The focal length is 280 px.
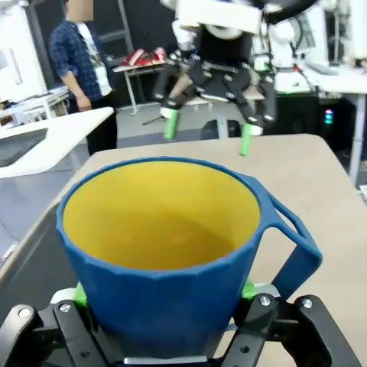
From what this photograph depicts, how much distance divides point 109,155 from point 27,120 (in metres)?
3.65

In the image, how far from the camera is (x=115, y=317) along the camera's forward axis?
81 millimetres

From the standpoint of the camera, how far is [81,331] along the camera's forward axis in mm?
78

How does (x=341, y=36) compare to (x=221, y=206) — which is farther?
(x=341, y=36)

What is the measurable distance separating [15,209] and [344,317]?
105.78 inches

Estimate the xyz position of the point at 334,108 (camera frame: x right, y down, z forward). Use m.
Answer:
(1.347, -0.667, 2.152)

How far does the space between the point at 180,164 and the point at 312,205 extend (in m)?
0.36

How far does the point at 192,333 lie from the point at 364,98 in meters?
1.86

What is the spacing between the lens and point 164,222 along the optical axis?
13.4 centimetres

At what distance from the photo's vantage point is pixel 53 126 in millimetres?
1128

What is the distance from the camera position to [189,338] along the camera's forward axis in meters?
0.08

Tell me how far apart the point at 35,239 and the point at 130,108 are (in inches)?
175.69

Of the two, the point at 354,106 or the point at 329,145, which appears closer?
the point at 354,106

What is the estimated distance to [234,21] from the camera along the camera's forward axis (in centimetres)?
22.8

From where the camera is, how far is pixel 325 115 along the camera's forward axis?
2.20 m

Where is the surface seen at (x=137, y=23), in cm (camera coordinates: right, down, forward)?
(-70.6, -259.2, 392.1)

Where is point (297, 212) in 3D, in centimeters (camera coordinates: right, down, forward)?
(17.5, 4.4, 40.2)

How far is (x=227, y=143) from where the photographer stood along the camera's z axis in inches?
25.51

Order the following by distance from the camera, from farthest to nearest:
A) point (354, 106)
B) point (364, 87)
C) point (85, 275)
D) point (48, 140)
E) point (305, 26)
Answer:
point (305, 26)
point (354, 106)
point (364, 87)
point (48, 140)
point (85, 275)

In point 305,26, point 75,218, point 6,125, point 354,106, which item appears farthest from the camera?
point 6,125

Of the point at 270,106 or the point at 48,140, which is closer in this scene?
the point at 270,106

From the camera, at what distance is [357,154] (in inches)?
62.91

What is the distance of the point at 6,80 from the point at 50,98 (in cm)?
79.6
